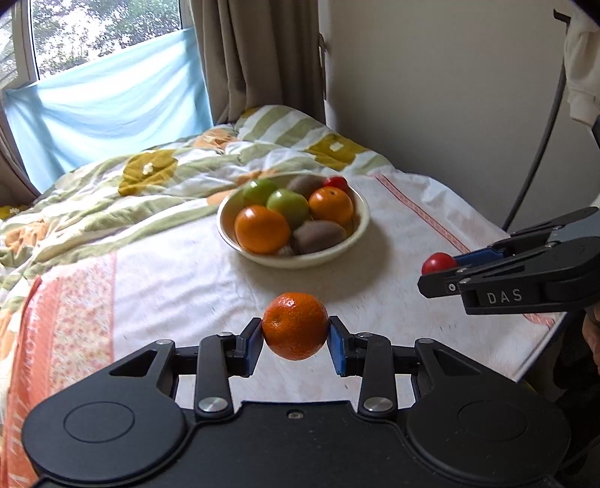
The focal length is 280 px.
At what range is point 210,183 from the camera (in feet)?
2.701

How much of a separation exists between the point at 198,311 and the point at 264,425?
0.259 meters

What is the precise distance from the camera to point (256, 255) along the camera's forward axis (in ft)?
0.994

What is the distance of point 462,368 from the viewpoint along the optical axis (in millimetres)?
78

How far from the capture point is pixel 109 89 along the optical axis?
3.322ft

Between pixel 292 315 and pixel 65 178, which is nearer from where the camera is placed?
pixel 292 315

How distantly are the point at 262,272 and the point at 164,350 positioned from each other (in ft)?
0.797

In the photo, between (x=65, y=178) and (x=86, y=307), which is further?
(x=65, y=178)

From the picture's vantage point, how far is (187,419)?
5.7cm

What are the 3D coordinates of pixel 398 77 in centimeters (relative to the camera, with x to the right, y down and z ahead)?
(39.8, -71.5, 86.7)

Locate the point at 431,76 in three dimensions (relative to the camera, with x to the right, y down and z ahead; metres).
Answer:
(0.471, -0.640, 0.729)

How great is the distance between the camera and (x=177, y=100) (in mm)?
1237

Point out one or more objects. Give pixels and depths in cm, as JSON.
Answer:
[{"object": "tangerine", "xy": [295, 326], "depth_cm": 13.0}, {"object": "towel", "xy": [180, 270], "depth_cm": 33.9}]

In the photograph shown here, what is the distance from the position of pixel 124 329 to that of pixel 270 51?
1.318 metres

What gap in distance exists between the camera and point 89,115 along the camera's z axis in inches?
40.72

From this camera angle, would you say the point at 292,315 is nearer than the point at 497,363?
Yes

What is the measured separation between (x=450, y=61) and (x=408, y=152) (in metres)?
0.431

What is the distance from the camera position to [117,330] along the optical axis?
0.273 metres
